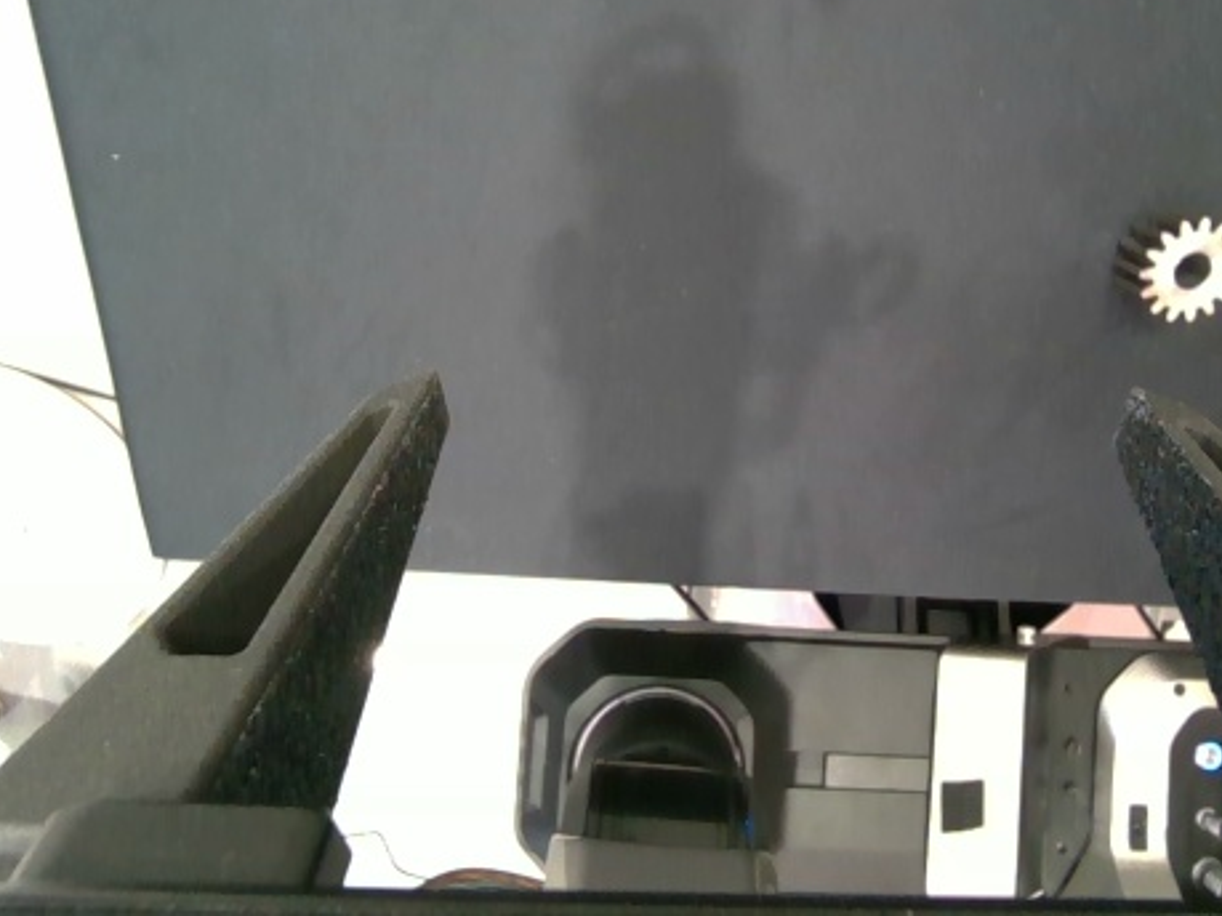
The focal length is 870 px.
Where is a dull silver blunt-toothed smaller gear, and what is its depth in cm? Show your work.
Location: (1180, 259)
Edges: (1176, 225), (1186, 320)
Span in pixels = √((1186 − 1176)² + (320 − 225)²) = 96 px
Real span ≈ 3.9 cm
Depth = focal length × real span ÷ span in pixels = 870 × 3.9 ÷ 96 = 35.3 cm
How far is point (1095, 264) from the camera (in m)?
0.367
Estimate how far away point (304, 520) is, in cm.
9.5
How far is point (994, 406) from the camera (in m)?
0.391
